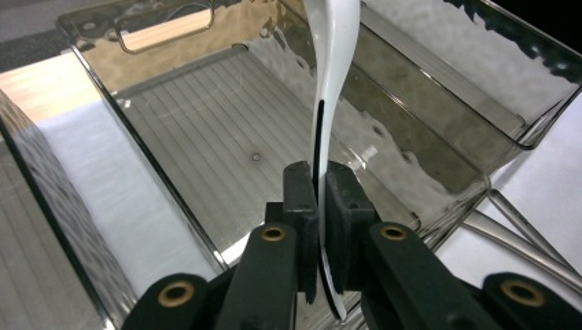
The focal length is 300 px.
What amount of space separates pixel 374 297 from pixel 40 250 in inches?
8.56

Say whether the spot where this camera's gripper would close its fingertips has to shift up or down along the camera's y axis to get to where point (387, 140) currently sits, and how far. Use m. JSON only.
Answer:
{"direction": "up", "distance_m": 0.026}

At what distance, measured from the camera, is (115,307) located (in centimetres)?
12.7

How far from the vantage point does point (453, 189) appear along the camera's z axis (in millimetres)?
199

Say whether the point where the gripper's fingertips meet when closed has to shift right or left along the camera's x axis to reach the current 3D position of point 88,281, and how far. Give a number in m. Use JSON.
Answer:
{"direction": "left", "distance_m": 0.092}

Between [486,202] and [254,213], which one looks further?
[486,202]

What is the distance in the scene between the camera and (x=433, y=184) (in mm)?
211

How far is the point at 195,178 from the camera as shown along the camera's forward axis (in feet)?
0.76

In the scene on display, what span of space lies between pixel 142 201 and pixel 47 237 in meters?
0.06

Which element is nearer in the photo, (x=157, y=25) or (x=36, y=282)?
(x=36, y=282)

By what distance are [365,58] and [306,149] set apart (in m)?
0.09

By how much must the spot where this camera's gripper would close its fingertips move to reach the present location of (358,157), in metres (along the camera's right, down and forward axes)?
(0.050, -0.014, 0.148)

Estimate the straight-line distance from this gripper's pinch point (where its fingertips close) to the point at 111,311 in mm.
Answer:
96

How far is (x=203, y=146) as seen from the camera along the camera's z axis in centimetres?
24.6

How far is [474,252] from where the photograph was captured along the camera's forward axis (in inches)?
9.29

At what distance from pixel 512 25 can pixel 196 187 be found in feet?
1.10

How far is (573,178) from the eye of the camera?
0.955 feet

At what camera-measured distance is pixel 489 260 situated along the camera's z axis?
0.23 meters

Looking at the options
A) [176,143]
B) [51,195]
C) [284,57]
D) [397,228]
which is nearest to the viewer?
[397,228]

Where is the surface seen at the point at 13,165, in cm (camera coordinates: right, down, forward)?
(-20.2, 0.0, 21.4)

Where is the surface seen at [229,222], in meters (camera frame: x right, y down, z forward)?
(-0.044, 0.041, 0.217)

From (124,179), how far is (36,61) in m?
0.16

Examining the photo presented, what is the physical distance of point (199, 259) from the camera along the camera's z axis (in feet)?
0.67

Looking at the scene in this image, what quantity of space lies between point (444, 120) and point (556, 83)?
0.516ft

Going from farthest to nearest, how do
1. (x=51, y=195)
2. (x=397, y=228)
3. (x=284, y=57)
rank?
1. (x=284, y=57)
2. (x=51, y=195)
3. (x=397, y=228)

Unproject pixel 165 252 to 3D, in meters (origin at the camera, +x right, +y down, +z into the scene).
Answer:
(-0.085, 0.059, 0.202)
